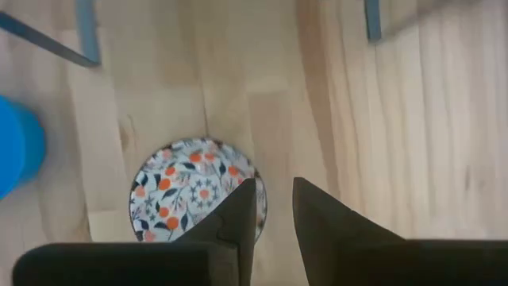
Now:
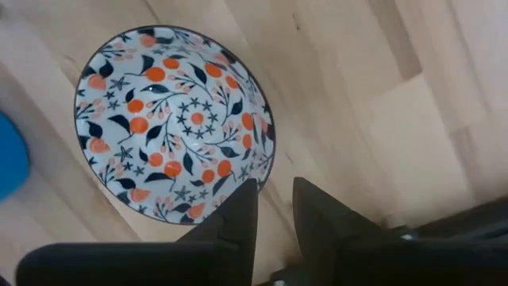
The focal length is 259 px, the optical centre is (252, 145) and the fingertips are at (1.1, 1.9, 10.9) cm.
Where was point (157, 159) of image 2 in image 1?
[164, 212]
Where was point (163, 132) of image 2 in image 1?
[176, 194]
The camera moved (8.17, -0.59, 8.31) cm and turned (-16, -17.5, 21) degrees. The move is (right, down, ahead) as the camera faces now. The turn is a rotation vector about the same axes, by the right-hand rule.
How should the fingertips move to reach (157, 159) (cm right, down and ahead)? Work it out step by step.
Match in image 1: (164, 212)
Lens distortion: small
Corrected for the turn = (164, 212) rotated by (16, 17.5, -21) degrees = (261, 149)
Disparity in x = 261 - 157 = 104 px
Pixels from centre = 261 - 252 = 9 px
Depth = (focal length × move right - pixels from centre × move ahead) / disparity = (259 × 8.17 - 9 × 8.31) / 104 = (2116.03 - 74.79) / 104 = 2041.24 / 104 = 19.6 cm
Right of the camera = (x - centre x) × depth / focal length = (157 - 252) × 19.6 / 259 = -7.2 cm
Down from the camera = (y - centre y) × depth / focal length = (159 - 145) × 19.6 / 259 = 1.1 cm
Offset = (right, down, depth) - fingertips = (-7.2, 1.1, 19.6) - (1.1, 1.9, 10.9) = (-8.3, -0.8, 8.7) cm
Between the fingers? no
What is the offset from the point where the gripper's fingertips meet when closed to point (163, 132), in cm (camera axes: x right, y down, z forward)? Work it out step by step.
Match in image 1: (176, 194)
Lens distortion: small
Corrected for the turn = (176, 194) rotated by (16, 17.5, -21) degrees = (265, 130)
Disparity in x = 265 - 163 = 102 px
Pixels from centre = 265 - 252 = 13 px
Depth = (focal length × move right - pixels from centre × move ahead) / disparity = (259 × 8.17 - 13 × 8.31) / 102 = (2116.03 - 108.03) / 102 = 2008 / 102 = 19.7 cm
Right of the camera = (x - centre x) × depth / focal length = (163 - 252) × 19.7 / 259 = -6.8 cm
Down from the camera = (y - centre y) × depth / focal length = (132 - 145) × 19.7 / 259 = -1.0 cm
Offset = (right, down, depth) - fingertips = (-6.8, -1.0, 19.7) - (1.1, 1.9, 10.9) = (-7.9, -2.9, 8.8) cm
Between the fingers? no
